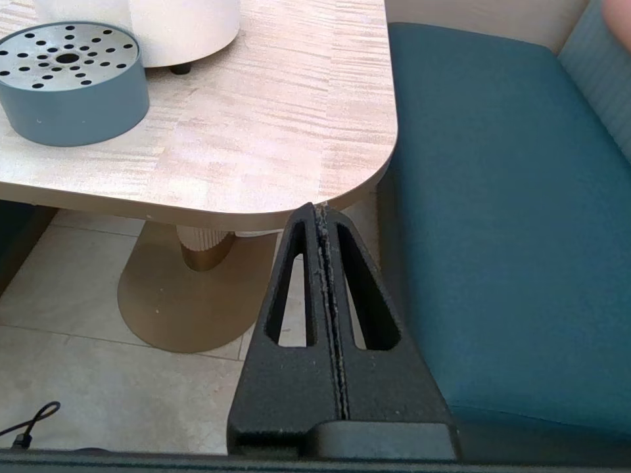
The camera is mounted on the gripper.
- What is the distance between the camera and the spot at pixel (583, 51) in centimetres? Reply in plain English.
- Looks like 123.5 centimeters.
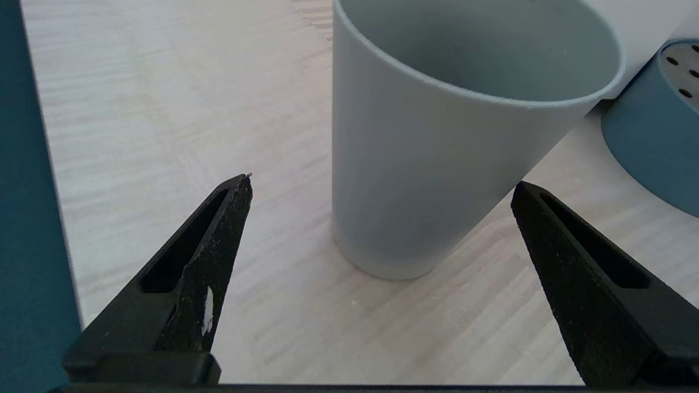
- What is the distance between the camera and the spot at pixel (215, 33) in centimetres? Reply in plain English.
- Looks like 27.9 centimeters.
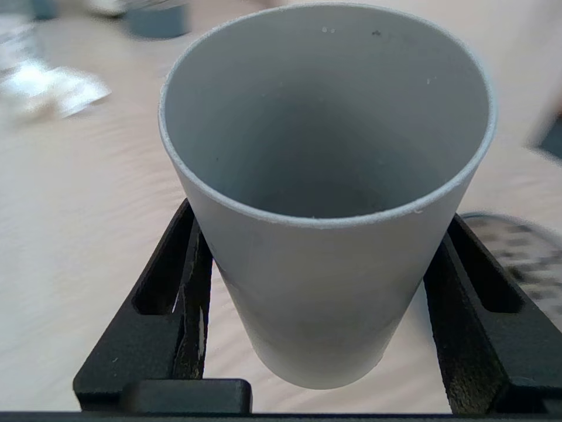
- What is the distance between the camera and the spot at pixel (274, 159) in centimetres? Reply in plain English.
- Looks like 13.5 centimeters.
